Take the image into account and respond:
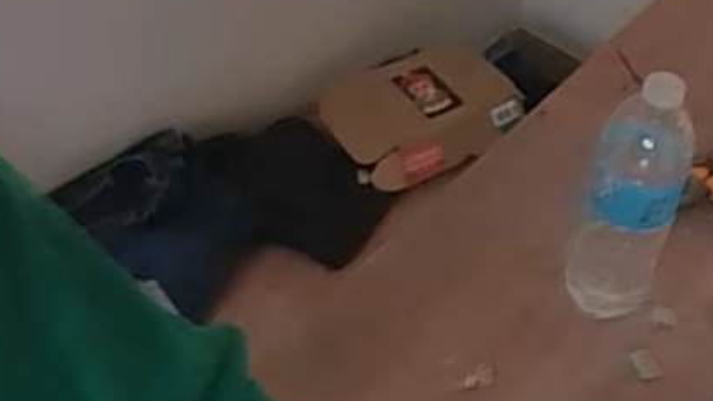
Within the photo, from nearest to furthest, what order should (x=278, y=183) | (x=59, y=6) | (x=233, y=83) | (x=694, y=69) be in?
(x=59, y=6), (x=694, y=69), (x=233, y=83), (x=278, y=183)

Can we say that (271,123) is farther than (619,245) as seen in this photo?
Yes

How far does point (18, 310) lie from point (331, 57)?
4.216 feet

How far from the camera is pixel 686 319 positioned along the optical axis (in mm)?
877

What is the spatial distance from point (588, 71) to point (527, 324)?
35.5 cm

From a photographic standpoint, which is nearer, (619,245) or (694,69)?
(619,245)

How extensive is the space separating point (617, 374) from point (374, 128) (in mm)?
928

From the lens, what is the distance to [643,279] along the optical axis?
0.83 m

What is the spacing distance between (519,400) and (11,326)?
1.921 ft

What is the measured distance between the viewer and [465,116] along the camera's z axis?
5.499ft

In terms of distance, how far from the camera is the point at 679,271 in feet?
3.01

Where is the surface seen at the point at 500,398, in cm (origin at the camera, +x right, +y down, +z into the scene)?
(12.2, 16.6, 81.8)

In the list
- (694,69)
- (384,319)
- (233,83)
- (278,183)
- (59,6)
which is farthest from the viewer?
(278,183)

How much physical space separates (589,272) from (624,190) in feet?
0.39

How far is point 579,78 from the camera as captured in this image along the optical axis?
3.428 feet

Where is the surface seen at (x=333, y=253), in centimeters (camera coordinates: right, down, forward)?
(-3.6, 8.7, 159.8)

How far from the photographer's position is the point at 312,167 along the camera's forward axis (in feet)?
5.21

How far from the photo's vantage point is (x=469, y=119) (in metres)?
1.67

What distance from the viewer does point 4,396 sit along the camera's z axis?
304 millimetres

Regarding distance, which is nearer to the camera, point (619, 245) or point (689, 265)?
point (619, 245)

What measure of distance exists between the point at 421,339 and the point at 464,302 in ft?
0.18

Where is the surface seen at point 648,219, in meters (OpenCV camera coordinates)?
(0.235, 0.015, 0.762)

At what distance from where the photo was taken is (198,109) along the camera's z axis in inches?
56.61
